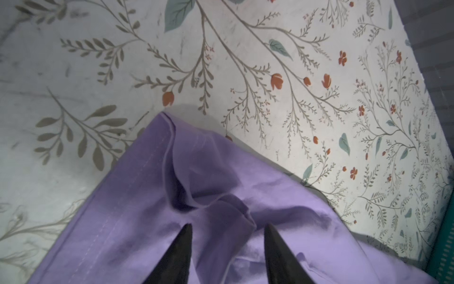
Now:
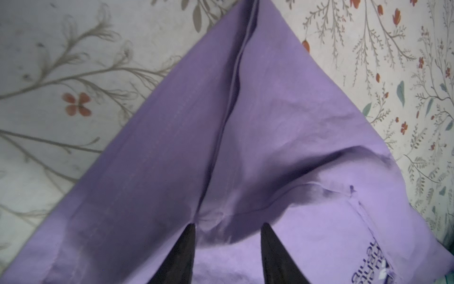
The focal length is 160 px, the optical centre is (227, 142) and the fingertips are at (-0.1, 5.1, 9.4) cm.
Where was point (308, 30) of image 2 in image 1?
[229, 126]
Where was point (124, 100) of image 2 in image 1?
[24, 260]
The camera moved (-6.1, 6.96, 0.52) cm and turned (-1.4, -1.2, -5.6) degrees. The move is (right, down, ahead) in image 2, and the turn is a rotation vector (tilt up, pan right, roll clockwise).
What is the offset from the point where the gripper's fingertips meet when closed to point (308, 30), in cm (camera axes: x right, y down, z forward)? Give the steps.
Same point in image 1: (229, 126)
Lens distortion: small
Without the rotation = (229, 126) rotated by (1.4, 1.2, 5.6) degrees = (234, 122)
Disparity in y = 122 - 30 = 92 px
Pixels from centre = 122 - 142 = -20 px
Depth = (focal length * move down - pixels from centre * move ahead) / disparity = (160 * 6.96 - (-20) * 0.52) / 92 = (1113.6 - (-10.4)) / 92 = 1124 / 92 = 12.2 cm
Right of the camera ~ 6.3 cm
Down from the camera ~ -8.0 cm
From the fingertips = (right, down, depth) - fingertips = (6.3, -8.0, 12.2) - (-0.1, 5.1, 9.4) = (6.4, -13.1, 2.8) cm
Between the fingers? no
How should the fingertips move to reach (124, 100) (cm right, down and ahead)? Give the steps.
Same point in image 1: (24, 260)
Lens distortion: small, but non-square pixels can throw off triangulation
Estimated depth ~ 8.8 cm
Right of the camera = (x - centre x) * depth / focal length = (124 - 227) * 8.8 / 160 = -5.7 cm
Down from the camera = (y - centre y) * depth / focal length = (100 - 142) * 8.8 / 160 = -2.3 cm
From the fingertips = (right, down, depth) - fingertips = (-5.7, -2.3, 8.8) - (-0.1, 5.1, 9.4) = (-5.6, -7.4, -0.6) cm
Between the fingers? no
